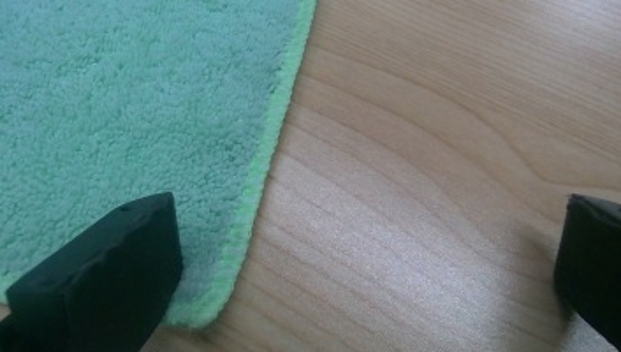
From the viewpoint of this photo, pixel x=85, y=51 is 13.3cm away.
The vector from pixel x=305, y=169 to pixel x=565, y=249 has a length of 6.7cm.
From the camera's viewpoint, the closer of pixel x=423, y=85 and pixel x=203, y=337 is pixel x=203, y=337.
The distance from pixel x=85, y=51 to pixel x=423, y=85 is 11.2cm.
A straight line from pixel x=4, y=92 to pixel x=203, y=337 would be 10.2cm long.
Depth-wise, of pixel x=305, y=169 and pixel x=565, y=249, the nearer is pixel x=565, y=249.
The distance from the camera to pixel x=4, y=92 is 12.7cm.
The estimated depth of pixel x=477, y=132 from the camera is 11.2cm.
